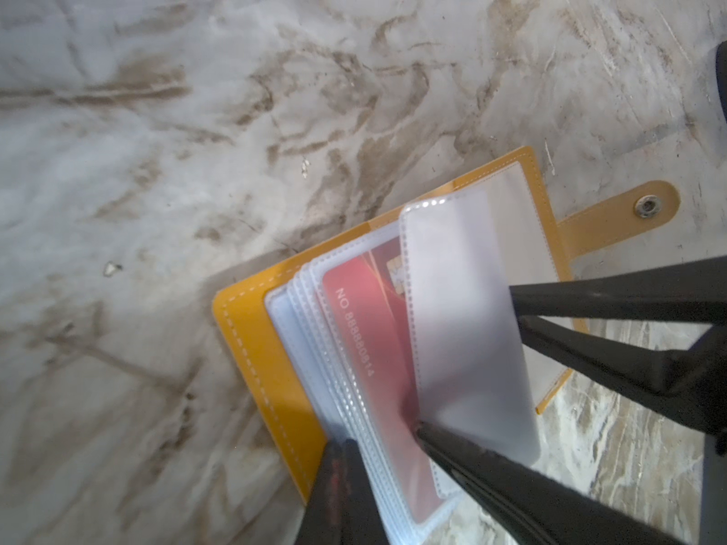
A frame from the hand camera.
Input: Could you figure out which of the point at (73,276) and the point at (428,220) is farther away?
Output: Farther: the point at (428,220)
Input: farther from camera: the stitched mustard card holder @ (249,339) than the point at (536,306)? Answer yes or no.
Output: No
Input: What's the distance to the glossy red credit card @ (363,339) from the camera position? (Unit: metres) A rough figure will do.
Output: I'd say 0.09 meters.
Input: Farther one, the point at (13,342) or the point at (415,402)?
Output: Probably the point at (415,402).
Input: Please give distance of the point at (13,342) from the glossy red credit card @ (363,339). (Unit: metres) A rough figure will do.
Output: roughly 0.09 meters
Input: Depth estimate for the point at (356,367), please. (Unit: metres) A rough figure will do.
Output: Looks like 0.09 meters.
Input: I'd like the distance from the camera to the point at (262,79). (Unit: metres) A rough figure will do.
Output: Close to 0.10 meters.
